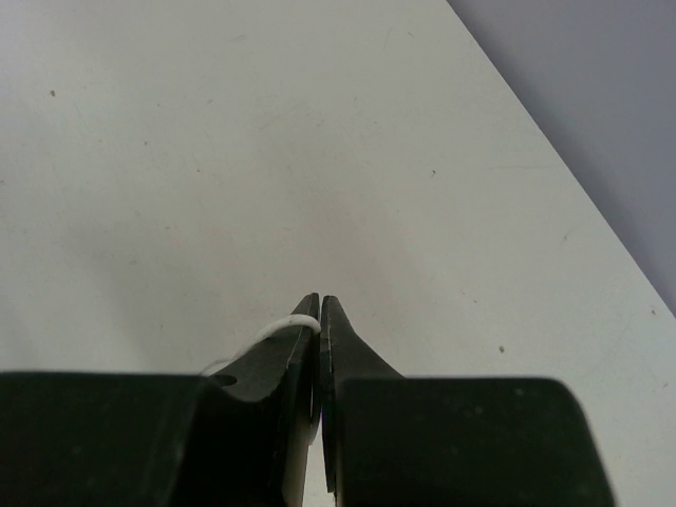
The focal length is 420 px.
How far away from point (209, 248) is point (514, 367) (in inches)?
13.12

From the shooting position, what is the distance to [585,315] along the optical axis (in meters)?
0.46

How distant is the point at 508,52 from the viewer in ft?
1.73

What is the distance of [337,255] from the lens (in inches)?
16.77

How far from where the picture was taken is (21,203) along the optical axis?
0.38 meters

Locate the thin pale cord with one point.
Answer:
[298, 320]

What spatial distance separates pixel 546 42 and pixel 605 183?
0.18 metres

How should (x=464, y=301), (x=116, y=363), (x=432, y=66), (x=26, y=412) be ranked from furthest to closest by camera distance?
(x=432, y=66) > (x=464, y=301) > (x=116, y=363) > (x=26, y=412)

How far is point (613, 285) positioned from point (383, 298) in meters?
0.28

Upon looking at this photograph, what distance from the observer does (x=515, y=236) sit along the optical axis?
0.47 meters

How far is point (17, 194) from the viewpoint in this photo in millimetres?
384

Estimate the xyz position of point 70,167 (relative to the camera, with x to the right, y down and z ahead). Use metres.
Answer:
(-0.262, -0.090, 0.400)

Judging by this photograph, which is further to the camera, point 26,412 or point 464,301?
point 464,301

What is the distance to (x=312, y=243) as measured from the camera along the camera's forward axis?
0.42 meters

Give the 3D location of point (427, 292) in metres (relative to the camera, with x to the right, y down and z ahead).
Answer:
(0.093, 0.034, 0.433)

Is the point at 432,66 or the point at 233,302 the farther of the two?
the point at 432,66

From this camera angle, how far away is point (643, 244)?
1.594ft

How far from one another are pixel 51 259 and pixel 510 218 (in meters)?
0.47
